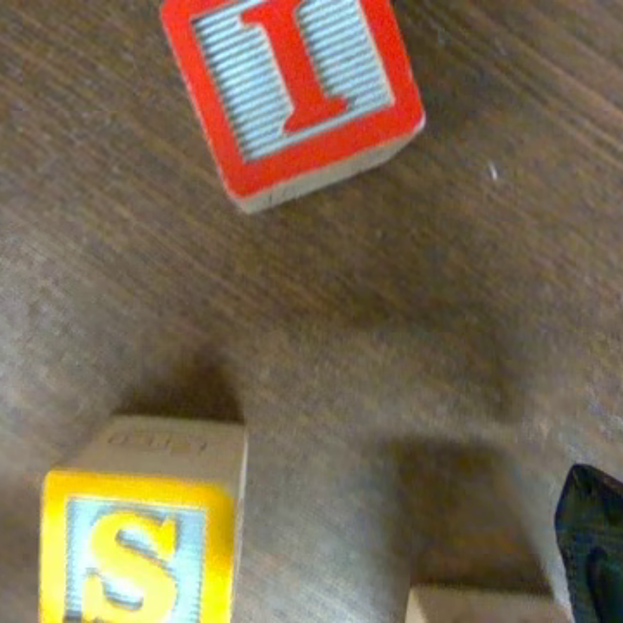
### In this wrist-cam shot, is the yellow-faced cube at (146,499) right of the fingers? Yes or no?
No.

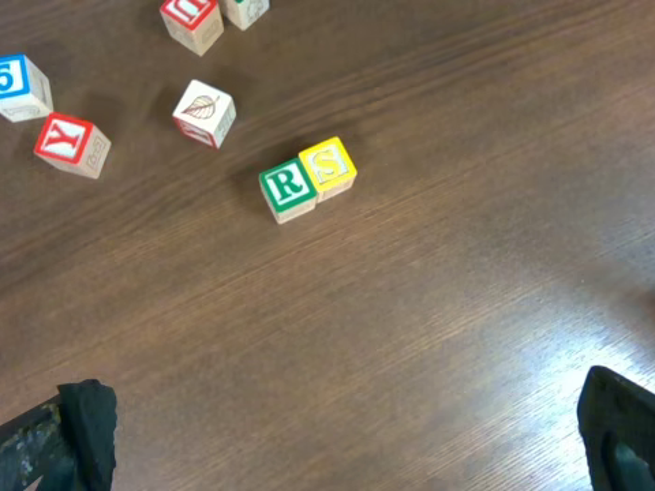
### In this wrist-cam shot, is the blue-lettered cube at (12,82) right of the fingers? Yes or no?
No.

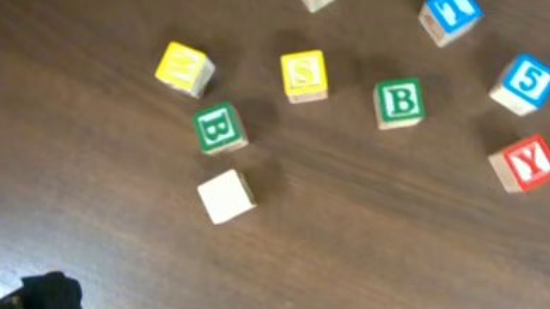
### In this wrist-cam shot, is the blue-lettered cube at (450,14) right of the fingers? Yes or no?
Yes.

